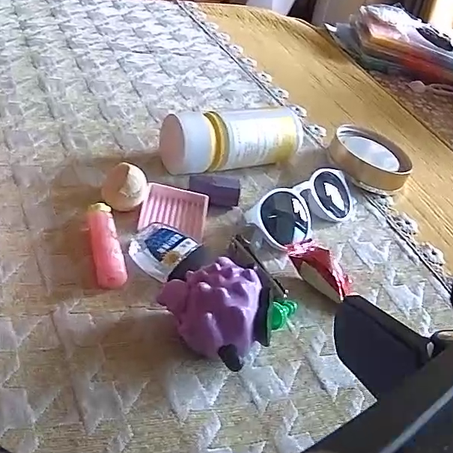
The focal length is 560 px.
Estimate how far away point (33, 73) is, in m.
0.512
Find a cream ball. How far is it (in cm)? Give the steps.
Position in the image: (127, 185)
Edge pixels: (108, 204), (142, 170)
Size in pixels = √((142 - 108)² + (204 - 170)²) = 48 px
Real size ≈ 3.2 cm
Depth = focal length · real size / size in pixels = 560 · 3.2 / 48 = 37.3 cm
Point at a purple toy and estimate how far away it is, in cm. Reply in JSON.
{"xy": [225, 297], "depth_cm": 26.6}
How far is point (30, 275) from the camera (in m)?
0.312
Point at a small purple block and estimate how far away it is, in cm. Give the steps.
Position in the image: (215, 189)
Edge pixels: (188, 188), (240, 191)
Size in pixels = √((240 - 188)² + (191 - 188)²) = 52 px
Real size ≈ 3.6 cm
Depth = focal length · real size / size in pixels = 560 · 3.6 / 52 = 38.8 cm
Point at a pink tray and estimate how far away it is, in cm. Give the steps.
Position in the image: (176, 210)
Edge pixels: (142, 204), (205, 217)
Size in pixels = √((205 - 142)² + (217 - 204)²) = 64 px
Real size ≈ 4.3 cm
Depth = focal length · real size / size in pixels = 560 · 4.3 / 64 = 37.6 cm
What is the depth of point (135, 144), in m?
0.444
